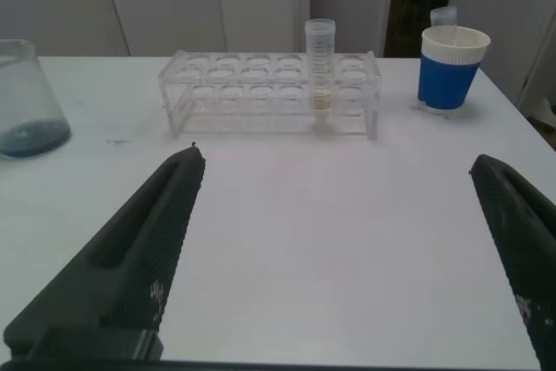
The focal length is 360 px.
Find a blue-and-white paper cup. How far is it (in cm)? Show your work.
Position in the image: (445, 50)
Opposite edges: (451, 113), (457, 26)
Apparent size = √((457 - 451)² + (113 - 26)²) = 87 px
True size ≈ 10.6 cm
Distance from the camera = focal length · true size / apparent size = 360 · 10.6 / 87 = 43.9 cm
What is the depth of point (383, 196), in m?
0.336
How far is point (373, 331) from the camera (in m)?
0.239
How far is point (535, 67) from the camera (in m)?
1.463
